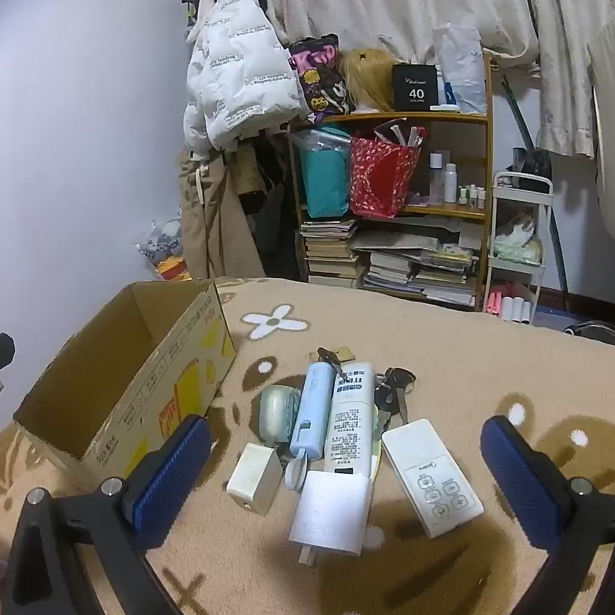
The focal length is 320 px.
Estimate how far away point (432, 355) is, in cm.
38.1
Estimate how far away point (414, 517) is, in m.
0.218
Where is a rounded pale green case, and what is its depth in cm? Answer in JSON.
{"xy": [278, 411], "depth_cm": 26.7}
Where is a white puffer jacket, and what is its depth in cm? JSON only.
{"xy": [234, 70], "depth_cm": 62.2}
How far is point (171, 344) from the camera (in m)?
0.262
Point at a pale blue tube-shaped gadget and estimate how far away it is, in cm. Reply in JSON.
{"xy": [314, 417], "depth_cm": 28.9}
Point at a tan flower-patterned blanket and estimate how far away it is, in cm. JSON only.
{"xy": [580, 375], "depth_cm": 31.7}
